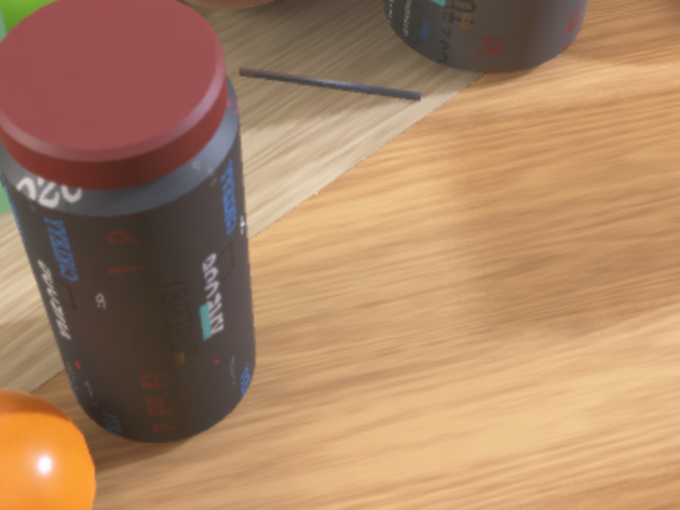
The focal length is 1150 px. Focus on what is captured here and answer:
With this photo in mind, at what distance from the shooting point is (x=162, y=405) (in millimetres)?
367

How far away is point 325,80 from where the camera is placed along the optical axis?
489 millimetres

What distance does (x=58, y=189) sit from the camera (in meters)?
0.284

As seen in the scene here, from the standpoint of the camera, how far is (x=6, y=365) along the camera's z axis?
41.0 centimetres

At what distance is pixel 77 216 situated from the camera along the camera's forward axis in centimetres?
28.6
